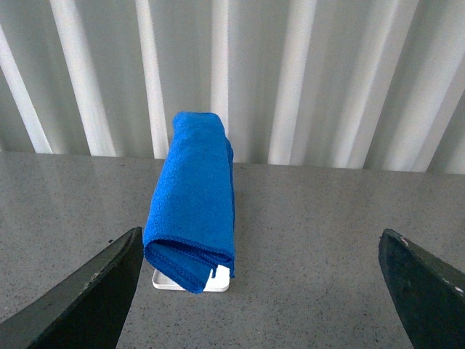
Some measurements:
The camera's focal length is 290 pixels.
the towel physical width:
99 millimeters
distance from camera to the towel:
324 millimeters
